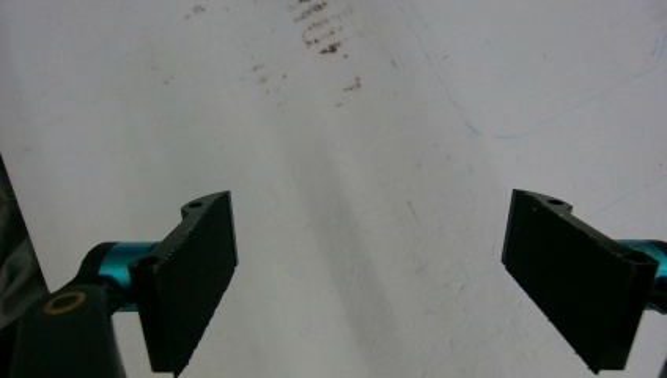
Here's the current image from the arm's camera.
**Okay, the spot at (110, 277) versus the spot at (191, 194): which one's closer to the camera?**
The spot at (110, 277).

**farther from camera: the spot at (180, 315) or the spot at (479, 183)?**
The spot at (479, 183).

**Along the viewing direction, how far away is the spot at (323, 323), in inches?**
8.7 inches.

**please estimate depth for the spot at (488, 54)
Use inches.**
10.0 inches.

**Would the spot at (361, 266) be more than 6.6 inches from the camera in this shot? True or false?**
True.

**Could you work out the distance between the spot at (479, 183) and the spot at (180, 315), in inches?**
8.6 inches.

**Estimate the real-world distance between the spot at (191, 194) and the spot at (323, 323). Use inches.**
4.9 inches.

